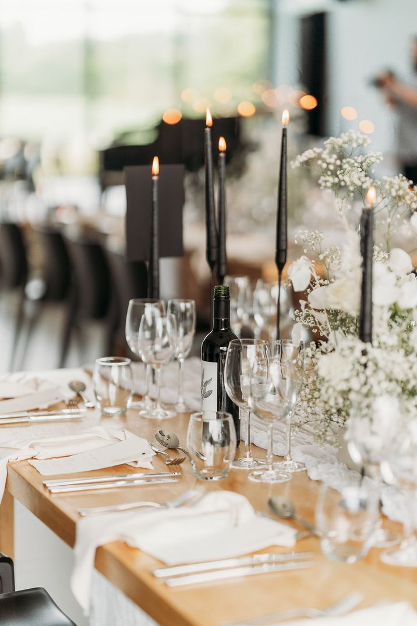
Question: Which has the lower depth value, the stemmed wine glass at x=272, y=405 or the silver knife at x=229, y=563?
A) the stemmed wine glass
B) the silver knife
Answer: B

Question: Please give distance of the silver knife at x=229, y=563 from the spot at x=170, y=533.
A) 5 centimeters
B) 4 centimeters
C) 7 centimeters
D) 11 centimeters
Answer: D

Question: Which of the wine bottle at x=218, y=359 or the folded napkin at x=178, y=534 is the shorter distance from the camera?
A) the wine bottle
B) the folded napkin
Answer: B

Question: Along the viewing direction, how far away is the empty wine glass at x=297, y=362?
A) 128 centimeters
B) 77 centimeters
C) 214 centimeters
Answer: C

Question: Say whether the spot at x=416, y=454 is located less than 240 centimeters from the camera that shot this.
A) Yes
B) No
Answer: A

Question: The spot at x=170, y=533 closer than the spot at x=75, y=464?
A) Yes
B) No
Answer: A

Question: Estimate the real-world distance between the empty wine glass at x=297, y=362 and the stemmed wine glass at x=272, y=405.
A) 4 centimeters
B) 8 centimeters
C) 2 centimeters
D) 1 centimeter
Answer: B

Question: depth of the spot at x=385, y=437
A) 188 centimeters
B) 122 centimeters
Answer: A

